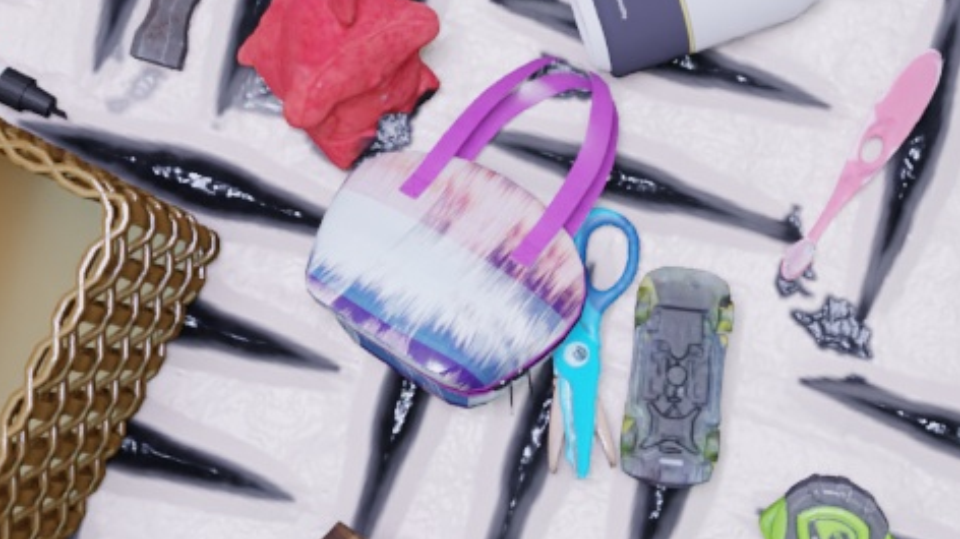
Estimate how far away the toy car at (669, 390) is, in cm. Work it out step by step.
Edge pixels: (690, 268), (664, 487)
Real size across the view ≈ 10.6 cm
Size in pixels = √((690 − 664)² + (487 − 268)²) = 221 px
Focal length ≈ 1870 px
Depth = focal length × real size / size in pixels = 1870 × 10.6 / 221 = 89.7 cm
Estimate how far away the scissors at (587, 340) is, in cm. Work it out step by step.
Edge pixels: (618, 212), (571, 469)
Real size across the view ≈ 12.6 cm
Size in pixels = √((618 − 571)² + (469 − 212)²) = 261 px
Depth = focal length × real size / size in pixels = 1870 × 12.6 / 261 = 90.3 cm
